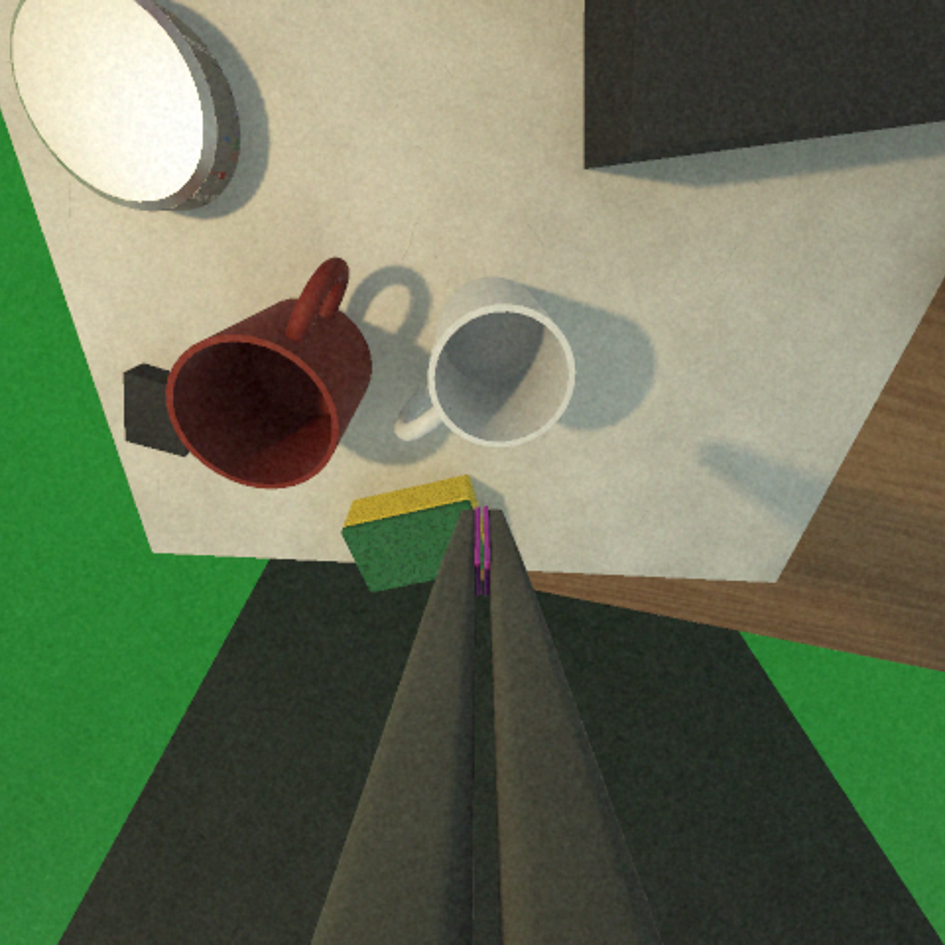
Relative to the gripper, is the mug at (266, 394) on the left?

Yep

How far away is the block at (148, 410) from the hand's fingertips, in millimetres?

268mm

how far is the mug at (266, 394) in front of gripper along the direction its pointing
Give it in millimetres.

176mm

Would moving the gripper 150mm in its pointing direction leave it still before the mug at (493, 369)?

Yep

